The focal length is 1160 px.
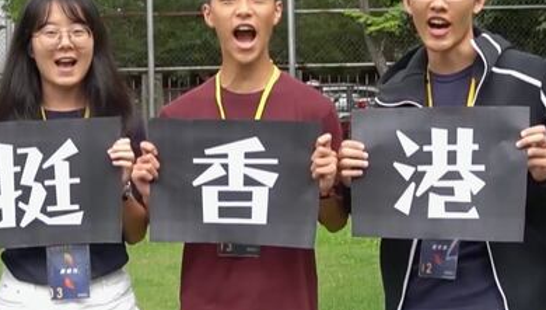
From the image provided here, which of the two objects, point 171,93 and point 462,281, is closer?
point 462,281

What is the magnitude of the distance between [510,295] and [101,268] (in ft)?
4.17

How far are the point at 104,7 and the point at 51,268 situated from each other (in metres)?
13.0

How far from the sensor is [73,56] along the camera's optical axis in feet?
12.2

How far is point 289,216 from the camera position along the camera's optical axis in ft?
12.0

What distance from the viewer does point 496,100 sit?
358 centimetres

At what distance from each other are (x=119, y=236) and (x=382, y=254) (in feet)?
2.76

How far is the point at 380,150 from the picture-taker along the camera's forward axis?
11.9 ft

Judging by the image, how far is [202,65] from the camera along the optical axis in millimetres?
16537

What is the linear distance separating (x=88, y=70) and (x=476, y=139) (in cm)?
128

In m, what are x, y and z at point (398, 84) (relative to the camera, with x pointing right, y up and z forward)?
(0.40, 0.23, 3.74)

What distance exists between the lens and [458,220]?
352 centimetres

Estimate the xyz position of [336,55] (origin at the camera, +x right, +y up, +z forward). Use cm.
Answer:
(90, 141, 1648)

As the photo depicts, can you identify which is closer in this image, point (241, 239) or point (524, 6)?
point (241, 239)

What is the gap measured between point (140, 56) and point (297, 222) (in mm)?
13025

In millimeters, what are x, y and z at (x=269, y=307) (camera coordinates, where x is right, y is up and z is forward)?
(-11, -474, 3606)

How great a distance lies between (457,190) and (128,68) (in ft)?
42.1

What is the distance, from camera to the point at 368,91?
15976mm

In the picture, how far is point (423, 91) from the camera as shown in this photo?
3.70 m

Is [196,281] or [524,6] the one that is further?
[524,6]

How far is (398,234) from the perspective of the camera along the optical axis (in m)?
3.56
